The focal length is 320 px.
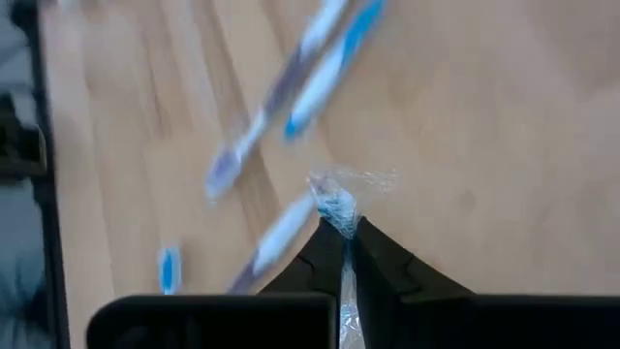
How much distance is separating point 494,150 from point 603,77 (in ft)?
0.221

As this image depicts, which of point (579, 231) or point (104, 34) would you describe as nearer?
point (579, 231)

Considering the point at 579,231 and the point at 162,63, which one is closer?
the point at 579,231

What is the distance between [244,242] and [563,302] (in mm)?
185

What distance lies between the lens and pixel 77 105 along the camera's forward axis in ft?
0.911

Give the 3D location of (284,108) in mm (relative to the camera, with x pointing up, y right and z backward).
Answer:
(46, -18, -215)

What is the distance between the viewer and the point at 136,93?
10.26 inches

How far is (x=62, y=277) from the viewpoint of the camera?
23.9cm

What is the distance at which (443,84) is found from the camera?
0.190 m

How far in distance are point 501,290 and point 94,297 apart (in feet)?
0.876

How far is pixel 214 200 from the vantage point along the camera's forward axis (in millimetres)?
216

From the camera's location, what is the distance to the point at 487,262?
6.40 inches

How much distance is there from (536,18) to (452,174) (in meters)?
0.106

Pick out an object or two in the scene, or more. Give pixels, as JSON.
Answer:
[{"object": "blue-accented wrapped toothbrush", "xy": [337, 206]}]

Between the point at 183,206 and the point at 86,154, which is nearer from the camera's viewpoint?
the point at 183,206

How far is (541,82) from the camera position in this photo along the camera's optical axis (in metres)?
0.174

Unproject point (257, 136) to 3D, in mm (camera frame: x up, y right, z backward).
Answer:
(27, -37, -216)

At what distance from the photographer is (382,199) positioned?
0.605 feet
